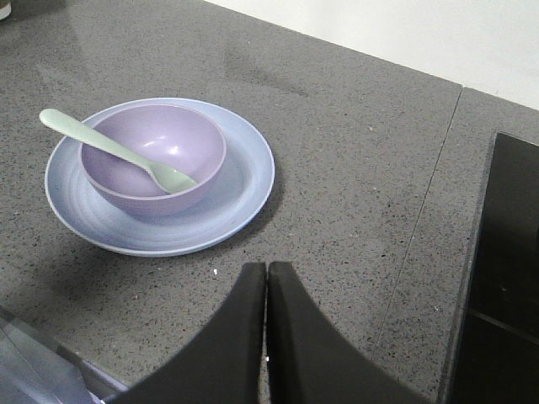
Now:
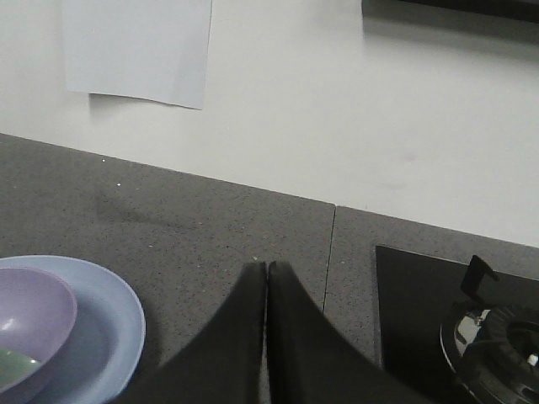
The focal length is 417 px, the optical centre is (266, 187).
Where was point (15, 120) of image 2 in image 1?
out of view
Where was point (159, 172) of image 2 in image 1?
[286, 33]
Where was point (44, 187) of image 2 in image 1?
[185, 38]
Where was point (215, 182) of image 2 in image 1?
[339, 48]
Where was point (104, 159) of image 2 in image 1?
[235, 15]
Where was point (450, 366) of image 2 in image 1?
out of view
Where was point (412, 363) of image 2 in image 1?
[507, 242]
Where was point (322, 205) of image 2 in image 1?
[448, 85]
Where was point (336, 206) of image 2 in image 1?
[463, 87]
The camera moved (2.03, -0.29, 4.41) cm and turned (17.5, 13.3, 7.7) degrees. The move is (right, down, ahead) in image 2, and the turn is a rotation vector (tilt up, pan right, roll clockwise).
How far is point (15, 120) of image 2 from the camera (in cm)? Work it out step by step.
Match in image 1: out of view, so can't triangulate
Depth: about 72.2 cm
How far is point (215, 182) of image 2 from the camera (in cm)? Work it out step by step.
Match in image 1: (339, 48)
Lens distortion: small
Corrected for the turn = (339, 48) rotated by (-17.5, -13.3, -7.7) degrees = (230, 179)
Shift in x = 230 - 215 = 15 px
Pixels from centre = 230 - 266 = -36 px
Depth = (focal length * move right - pixels from centre * move ahead) / shift = (417 * 2.03 - (-36) * 4.41) / 15 = (846.51 - (-158.76)) / 15 = 1005.27 / 15 = 67.0 cm
